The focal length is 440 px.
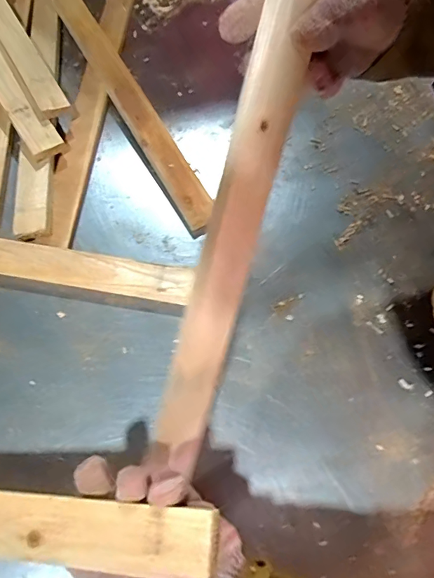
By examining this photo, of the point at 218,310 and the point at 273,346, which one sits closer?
the point at 218,310

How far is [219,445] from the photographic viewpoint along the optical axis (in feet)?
1.459

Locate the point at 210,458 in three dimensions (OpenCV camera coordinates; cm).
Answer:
(-0.6, 16.0, 43.9)

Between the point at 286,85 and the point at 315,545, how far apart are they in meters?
0.388

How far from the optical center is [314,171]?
56.3 centimetres

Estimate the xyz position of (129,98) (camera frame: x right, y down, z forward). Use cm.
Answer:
(-11.6, -25.5, 57.1)

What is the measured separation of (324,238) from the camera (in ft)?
1.756

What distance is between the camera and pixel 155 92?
61.6cm

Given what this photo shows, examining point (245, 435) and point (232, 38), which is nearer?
point (232, 38)

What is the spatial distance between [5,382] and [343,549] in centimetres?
36.0

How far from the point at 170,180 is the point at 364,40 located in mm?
291

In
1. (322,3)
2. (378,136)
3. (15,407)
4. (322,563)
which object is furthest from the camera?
(378,136)

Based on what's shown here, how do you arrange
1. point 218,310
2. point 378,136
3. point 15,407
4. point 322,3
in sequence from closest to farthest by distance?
point 322,3 → point 218,310 → point 15,407 → point 378,136

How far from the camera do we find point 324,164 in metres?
0.569

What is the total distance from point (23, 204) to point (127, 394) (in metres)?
0.252

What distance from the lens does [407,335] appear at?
48.7 centimetres

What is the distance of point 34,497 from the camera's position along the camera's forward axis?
322mm

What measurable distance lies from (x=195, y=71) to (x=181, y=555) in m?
0.592

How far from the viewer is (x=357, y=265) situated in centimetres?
51.6

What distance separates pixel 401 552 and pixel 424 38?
42.9cm

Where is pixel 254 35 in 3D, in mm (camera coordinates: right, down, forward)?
(25, -168, 280)

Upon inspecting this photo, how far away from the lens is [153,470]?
378mm

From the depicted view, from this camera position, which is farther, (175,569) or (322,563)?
(322,563)
